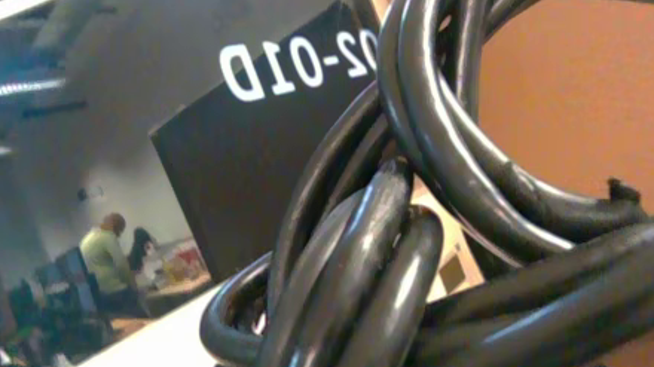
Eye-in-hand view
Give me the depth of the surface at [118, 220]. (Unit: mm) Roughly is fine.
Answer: Around 533 mm.
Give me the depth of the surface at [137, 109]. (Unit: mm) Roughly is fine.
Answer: Around 587 mm.
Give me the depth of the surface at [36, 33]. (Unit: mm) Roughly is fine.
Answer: Around 522 mm.
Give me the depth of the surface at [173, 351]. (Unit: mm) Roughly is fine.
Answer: Around 497 mm.
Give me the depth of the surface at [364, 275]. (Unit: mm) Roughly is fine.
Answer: Around 66 mm.
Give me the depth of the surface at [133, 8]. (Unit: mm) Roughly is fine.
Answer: Around 620 mm.
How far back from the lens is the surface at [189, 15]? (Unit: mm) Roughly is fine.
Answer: 683 mm, roughly.
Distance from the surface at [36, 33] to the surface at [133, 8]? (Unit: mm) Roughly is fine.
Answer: I get 137 mm.
